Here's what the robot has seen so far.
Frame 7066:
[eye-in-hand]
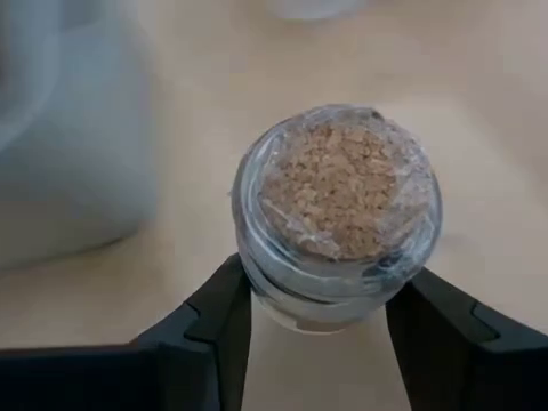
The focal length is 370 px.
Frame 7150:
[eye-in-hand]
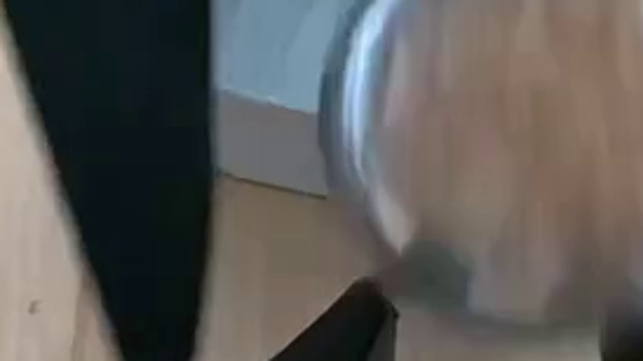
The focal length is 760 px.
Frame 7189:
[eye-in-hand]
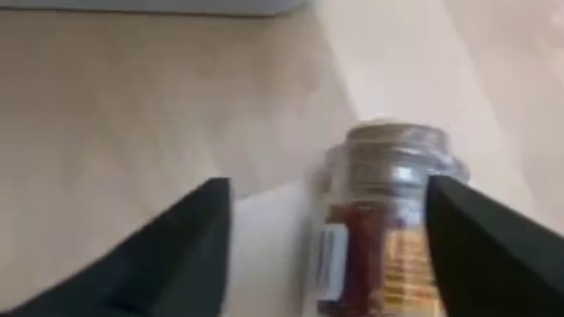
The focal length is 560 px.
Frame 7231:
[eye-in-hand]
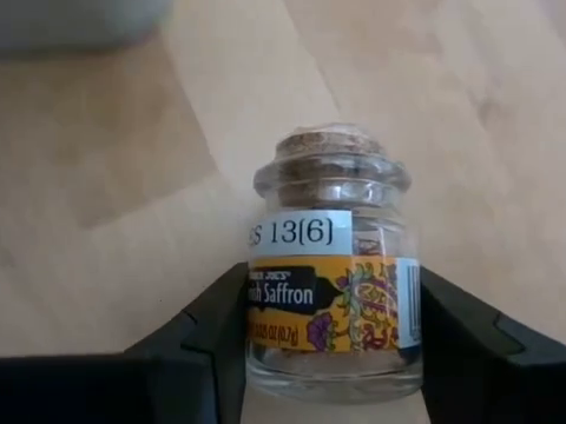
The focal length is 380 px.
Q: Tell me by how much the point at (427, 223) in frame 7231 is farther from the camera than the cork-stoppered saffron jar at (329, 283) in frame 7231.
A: 2 inches
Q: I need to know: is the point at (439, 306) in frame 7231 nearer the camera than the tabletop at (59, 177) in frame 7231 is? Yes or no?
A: yes
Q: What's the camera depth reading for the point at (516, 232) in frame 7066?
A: 5 inches
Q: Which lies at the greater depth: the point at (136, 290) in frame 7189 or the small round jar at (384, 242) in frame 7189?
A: the small round jar at (384, 242) in frame 7189
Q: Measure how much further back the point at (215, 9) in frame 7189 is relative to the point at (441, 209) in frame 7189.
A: 3 inches
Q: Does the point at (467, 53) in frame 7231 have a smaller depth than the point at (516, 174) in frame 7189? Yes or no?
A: yes
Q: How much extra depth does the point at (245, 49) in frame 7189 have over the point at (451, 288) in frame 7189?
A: 3 inches
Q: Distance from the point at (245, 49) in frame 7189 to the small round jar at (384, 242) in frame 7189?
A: 3 inches
